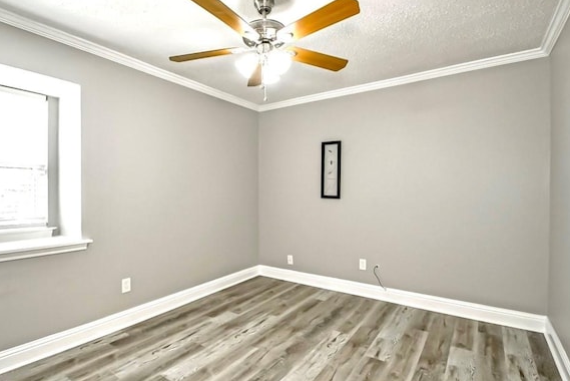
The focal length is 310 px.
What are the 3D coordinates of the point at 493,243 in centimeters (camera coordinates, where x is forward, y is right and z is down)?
(294, 195, 49)

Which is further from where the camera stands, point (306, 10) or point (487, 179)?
point (487, 179)

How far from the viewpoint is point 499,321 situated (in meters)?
2.90

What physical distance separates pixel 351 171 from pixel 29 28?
3.21 metres

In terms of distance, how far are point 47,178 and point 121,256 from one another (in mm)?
891

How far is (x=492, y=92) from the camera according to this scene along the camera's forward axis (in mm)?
2924

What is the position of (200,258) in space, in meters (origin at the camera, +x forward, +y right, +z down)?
(3.58, -0.98, 0.79)

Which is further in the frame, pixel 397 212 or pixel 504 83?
pixel 397 212

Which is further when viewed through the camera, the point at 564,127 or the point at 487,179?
the point at 487,179

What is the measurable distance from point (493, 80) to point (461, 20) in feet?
3.28

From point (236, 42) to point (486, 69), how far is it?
2.34 metres

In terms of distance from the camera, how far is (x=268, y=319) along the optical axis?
3.01 m

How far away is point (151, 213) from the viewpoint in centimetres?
305

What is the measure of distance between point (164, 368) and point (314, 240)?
230cm

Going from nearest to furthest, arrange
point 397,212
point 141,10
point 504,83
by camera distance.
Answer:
1. point 141,10
2. point 504,83
3. point 397,212

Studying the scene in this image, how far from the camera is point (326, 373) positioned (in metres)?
2.15

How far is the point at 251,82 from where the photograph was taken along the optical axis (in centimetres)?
239

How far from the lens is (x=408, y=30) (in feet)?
7.73

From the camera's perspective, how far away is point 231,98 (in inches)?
156

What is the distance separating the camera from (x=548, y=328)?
2.66 m

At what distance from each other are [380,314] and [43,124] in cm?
350

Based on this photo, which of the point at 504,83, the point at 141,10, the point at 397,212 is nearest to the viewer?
the point at 141,10

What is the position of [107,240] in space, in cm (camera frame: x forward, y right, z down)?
(270, -156, 44)
